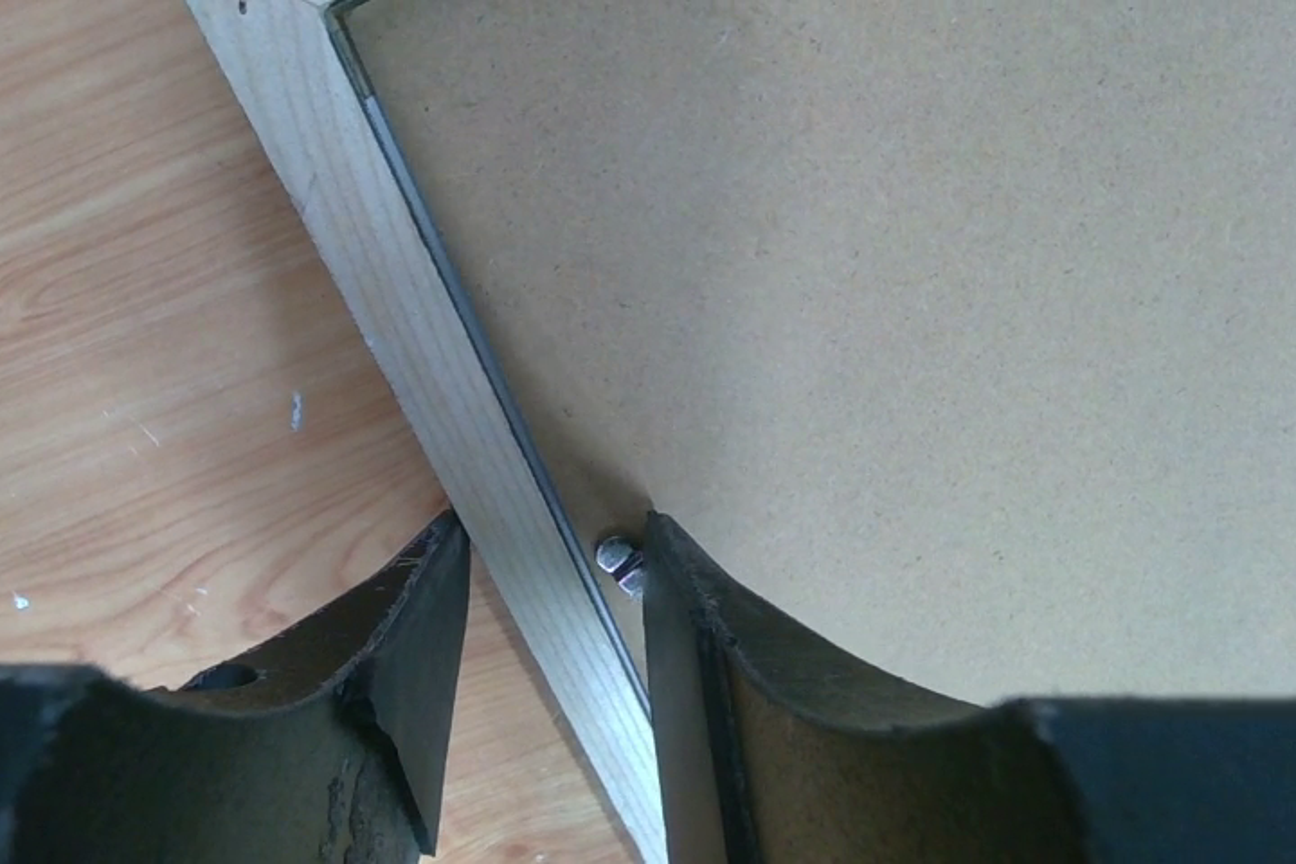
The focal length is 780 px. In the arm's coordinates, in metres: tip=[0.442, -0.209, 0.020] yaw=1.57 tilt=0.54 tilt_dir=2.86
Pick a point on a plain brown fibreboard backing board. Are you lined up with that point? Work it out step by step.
Plain brown fibreboard backing board: at (879, 247)
Going straight down, the gripper lands at: (554, 530)
Error right in the picture ≈ 0.059 m
Error up in the picture ≈ 0.053 m
Picture right, in the arm's axes = (cos(yaw), sin(yaw)) = (cos(1.57), sin(1.57)) = (0.001, 1.000)
Picture up, in the arm's axes = (-sin(yaw), cos(yaw)) = (-1.000, 0.001)
Move = error right × picture right + error up × picture up = 0.059 × (0.001, 1.000) + 0.053 × (-1.000, 0.001) = (-0.053, 0.059) m
New position = tip + move = (0.442, -0.209) + (-0.053, 0.059) = (0.389, -0.150) m
Length of the move = √((-0.053)² + 0.059²) = 0.079 m
Lined up (within 0.02 m)? 0.079 ≥ 0.02, so no
